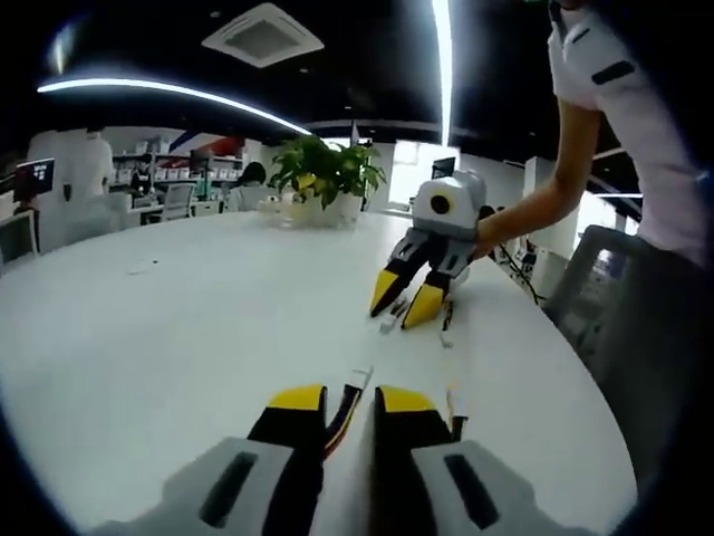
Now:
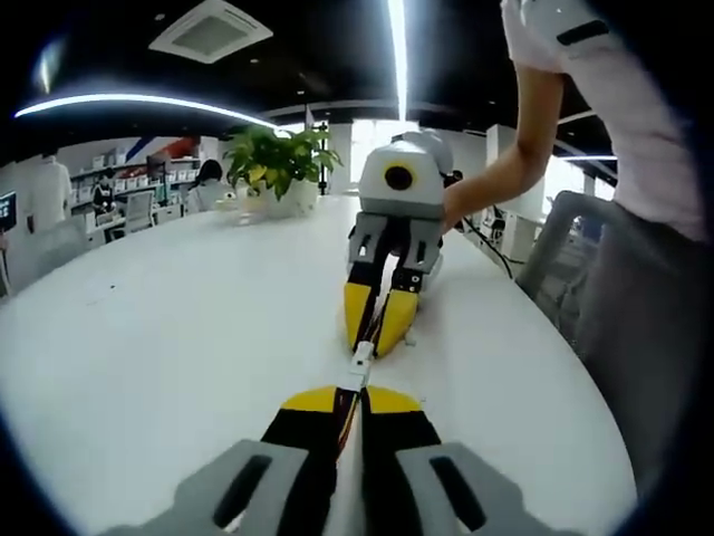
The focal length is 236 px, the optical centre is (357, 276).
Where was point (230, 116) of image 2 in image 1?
[276, 122]
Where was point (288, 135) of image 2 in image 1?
[338, 148]
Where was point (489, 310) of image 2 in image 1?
[511, 327]
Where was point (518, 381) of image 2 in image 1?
[531, 386]
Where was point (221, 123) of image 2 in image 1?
[266, 128]
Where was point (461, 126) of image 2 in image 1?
[501, 157]
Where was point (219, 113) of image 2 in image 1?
[265, 117]
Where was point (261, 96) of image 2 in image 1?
[309, 106]
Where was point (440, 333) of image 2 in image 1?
[465, 338]
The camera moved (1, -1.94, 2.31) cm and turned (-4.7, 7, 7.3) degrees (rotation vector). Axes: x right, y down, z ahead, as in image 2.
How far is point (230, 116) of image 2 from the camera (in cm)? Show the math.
Same point in image 1: (276, 122)
Lens distortion: too large to triangulate
Depth by eye ≈ 361.9 cm
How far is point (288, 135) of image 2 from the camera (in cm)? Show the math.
Same point in image 1: (338, 148)
Lens distortion: too large to triangulate
Depth by eye ≈ 58.6 cm
